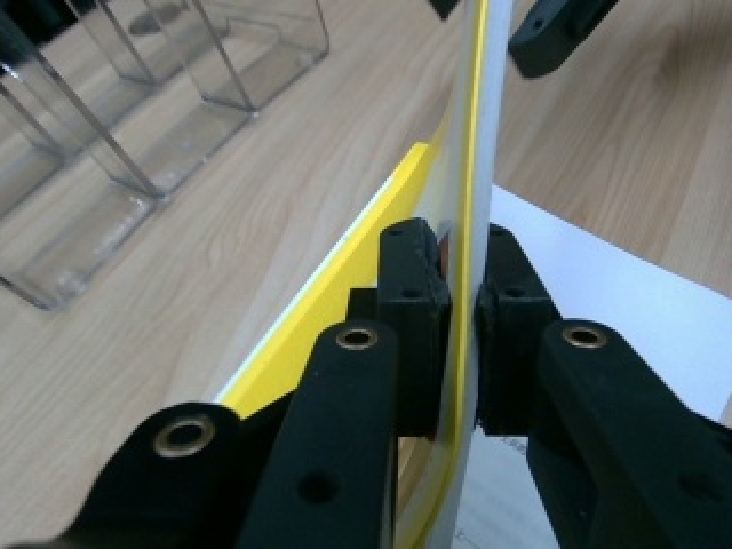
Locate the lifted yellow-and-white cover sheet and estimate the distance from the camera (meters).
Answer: (472, 172), 0.09m
